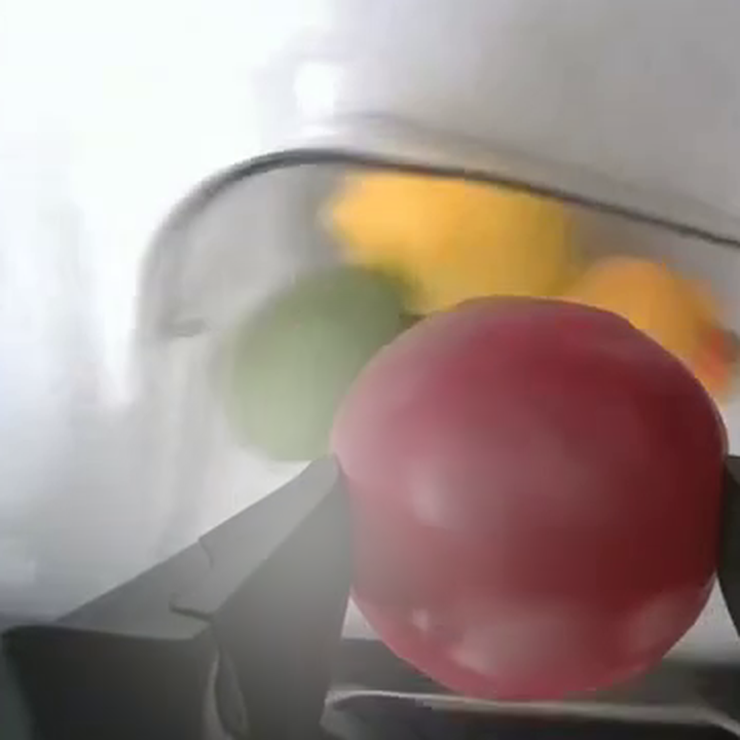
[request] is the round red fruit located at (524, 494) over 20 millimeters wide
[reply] Yes
